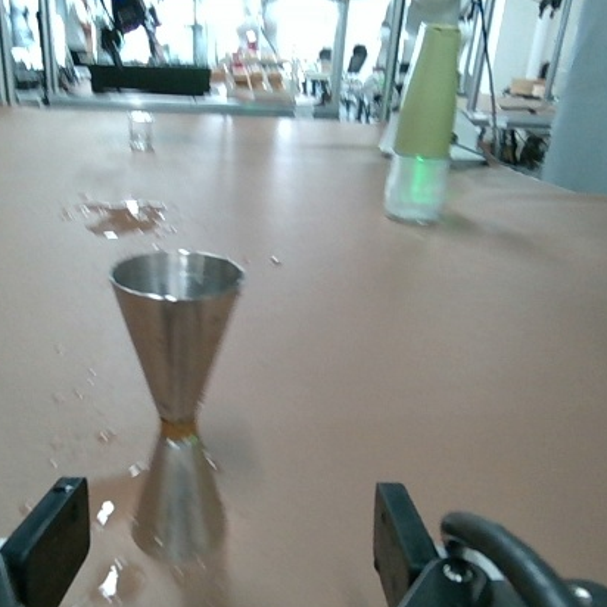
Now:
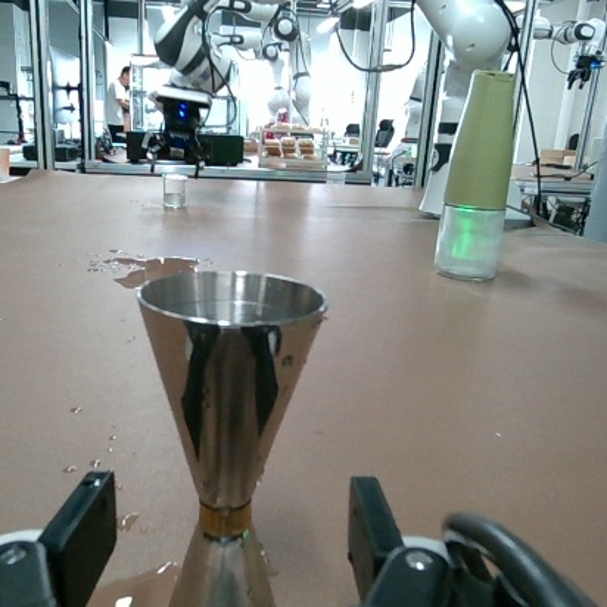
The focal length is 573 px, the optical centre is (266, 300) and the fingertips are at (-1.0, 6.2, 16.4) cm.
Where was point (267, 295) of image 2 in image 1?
[205, 269]
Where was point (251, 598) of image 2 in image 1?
[199, 485]
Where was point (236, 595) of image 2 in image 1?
[187, 482]
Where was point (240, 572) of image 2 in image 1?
[191, 466]
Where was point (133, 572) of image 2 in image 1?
[113, 472]
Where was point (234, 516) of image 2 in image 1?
[186, 427]
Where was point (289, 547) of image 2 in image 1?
[232, 452]
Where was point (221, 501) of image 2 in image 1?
[175, 417]
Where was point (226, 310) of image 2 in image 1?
[175, 280]
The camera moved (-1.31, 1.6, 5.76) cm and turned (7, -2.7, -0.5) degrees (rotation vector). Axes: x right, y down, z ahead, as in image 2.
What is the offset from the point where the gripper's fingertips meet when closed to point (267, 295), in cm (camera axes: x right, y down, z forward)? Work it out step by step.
In image 1: (205, 269)
Lens distortion: small
Without the rotation = (205, 269) rotated by (-7, 2.7, 0.5) degrees = (232, 339)
Parallax in y = 339 - 295 = 44 px
Pixels from centre = 339 - 300 = 39 px
Depth = (focal length * move down - pixels from centre * move ahead) / parallax = (573 * 1.6 - 39 * 5.76) / 44 = (916.8 - 224.64) / 44 = 692.16 / 44 = 15.7 cm
Right of the camera = (x - centre x) * depth / focal length = (267 - 266) * 15.7 / 573 = 0.0 cm
Down from the camera = (y - centre y) * depth / focal length = (295 - 300) * 15.7 / 573 = -0.1 cm
From the fingertips = (right, down, depth) - fingertips = (0.0, -0.1, 15.7) - (-1.0, 6.2, 16.4) = (1.0, -6.3, -0.7) cm
Between the fingers? no
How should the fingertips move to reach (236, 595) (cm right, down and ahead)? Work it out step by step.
In image 1: (187, 482)
Lens distortion: small, but the parallax is too slight for a reliable depth
Depth by eye ~ 15.3 cm
Right of the camera = (x - centre x) * depth / focal length = (236 - 266) * 15.3 / 573 = -0.8 cm
Down from the camera = (y - centre y) * depth / focal length = (595 - 300) * 15.3 / 573 = 7.9 cm
From the fingertips = (right, down, depth) - fingertips = (-0.8, 7.9, 15.3) - (-1.0, 6.2, 16.4) = (0.2, 1.7, -1.1) cm
Between the fingers? maybe
